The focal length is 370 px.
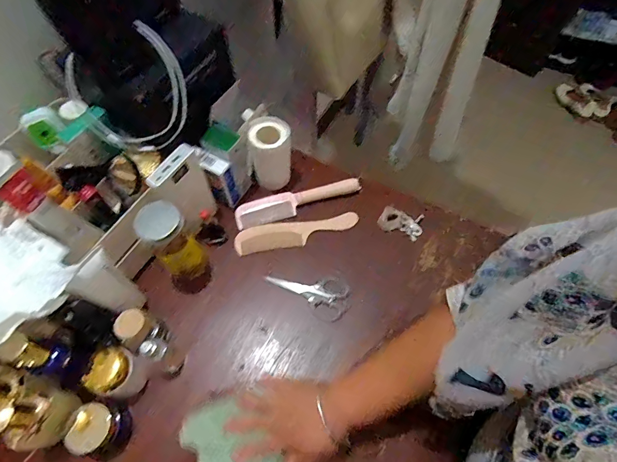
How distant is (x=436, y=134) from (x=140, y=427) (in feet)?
2.608

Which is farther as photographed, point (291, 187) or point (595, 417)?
point (291, 187)

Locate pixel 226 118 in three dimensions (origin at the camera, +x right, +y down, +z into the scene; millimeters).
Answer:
(-130, -178, 584)

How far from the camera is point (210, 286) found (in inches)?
23.43

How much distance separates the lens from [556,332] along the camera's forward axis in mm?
254

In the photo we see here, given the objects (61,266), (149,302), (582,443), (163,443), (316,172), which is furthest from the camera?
(316,172)

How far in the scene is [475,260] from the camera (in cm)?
59.3

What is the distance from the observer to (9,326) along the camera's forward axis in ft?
1.222

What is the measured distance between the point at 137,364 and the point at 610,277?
1.685ft

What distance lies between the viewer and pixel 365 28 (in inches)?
28.61

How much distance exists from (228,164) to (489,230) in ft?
1.446

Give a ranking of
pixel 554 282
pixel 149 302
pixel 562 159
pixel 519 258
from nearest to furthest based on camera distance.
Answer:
1. pixel 554 282
2. pixel 519 258
3. pixel 149 302
4. pixel 562 159

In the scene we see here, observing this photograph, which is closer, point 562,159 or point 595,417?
point 595,417

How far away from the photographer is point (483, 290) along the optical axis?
0.320 meters

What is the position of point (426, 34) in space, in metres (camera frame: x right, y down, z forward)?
(0.214, -0.356, 0.670)

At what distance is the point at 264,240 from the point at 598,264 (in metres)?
0.458

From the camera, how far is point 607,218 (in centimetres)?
27.8

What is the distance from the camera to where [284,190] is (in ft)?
2.168

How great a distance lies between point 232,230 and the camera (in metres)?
0.627

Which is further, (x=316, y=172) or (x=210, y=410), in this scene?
(x=316, y=172)

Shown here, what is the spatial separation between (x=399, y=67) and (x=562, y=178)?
41.7 cm

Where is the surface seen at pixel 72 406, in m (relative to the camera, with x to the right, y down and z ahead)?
(-0.289, 0.215, 0.452)

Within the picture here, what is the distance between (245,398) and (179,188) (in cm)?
32.3
